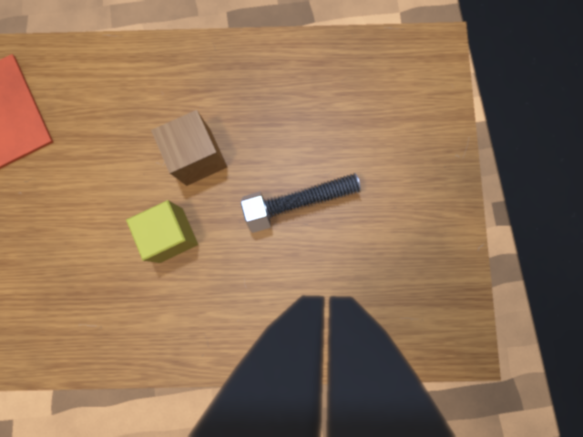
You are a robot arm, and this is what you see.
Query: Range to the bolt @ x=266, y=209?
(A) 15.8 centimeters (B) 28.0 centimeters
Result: B
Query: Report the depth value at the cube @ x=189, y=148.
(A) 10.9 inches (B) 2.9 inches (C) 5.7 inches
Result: A
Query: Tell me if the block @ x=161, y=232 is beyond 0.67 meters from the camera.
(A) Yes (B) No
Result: B
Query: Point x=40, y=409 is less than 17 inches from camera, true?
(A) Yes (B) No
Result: A
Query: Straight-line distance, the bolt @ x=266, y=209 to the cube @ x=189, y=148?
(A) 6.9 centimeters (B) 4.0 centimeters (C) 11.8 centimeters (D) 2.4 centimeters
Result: A
